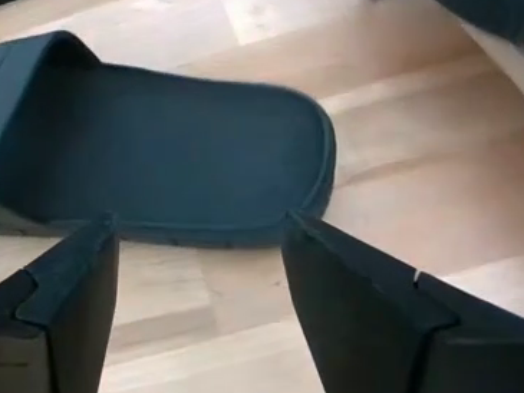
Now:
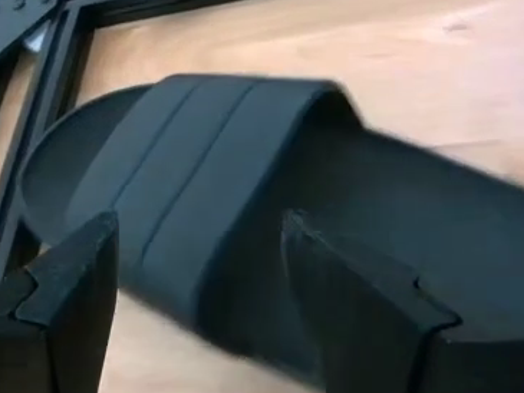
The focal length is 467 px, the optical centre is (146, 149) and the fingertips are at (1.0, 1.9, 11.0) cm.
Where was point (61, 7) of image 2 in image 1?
out of view
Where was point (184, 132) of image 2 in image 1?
out of view
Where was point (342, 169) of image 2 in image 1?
[87, 94]
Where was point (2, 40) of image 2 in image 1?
out of view
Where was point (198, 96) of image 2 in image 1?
out of view
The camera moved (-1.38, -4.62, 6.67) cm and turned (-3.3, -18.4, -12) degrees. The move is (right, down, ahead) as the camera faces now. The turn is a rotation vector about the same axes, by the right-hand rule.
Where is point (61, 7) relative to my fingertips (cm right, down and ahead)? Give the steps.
In image 1: out of view, so can't triangulate
Estimated depth ≈ 29.9 cm
Right of the camera = (x - centre x) * depth / focal length = (61 - 146) * 29.9 / 467 = -5.4 cm
Down from the camera = (y - centre y) * depth / focal length = (7 - 149) * 29.9 / 467 = -9.1 cm
Offset = (right, down, depth) - fingertips = (-5.4, -9.1, 29.9) - (1.0, 1.9, 11.0) = (-6.4, -11.0, 18.9) cm
Between the fingers? no
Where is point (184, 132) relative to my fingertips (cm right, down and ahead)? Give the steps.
In image 1: out of view, so can't triangulate
Estimated depth ≈ 15.8 cm
Right of the camera = (x - centre x) * depth / focal length = (184 - 146) * 15.8 / 467 = 1.3 cm
Down from the camera = (y - centre y) * depth / focal length = (132 - 149) * 15.8 / 467 = -0.6 cm
Offset = (right, down, depth) - fingertips = (1.3, -0.6, 15.8) - (1.0, 1.9, 11.0) = (0.3, -2.5, 4.8) cm
Between the fingers? no
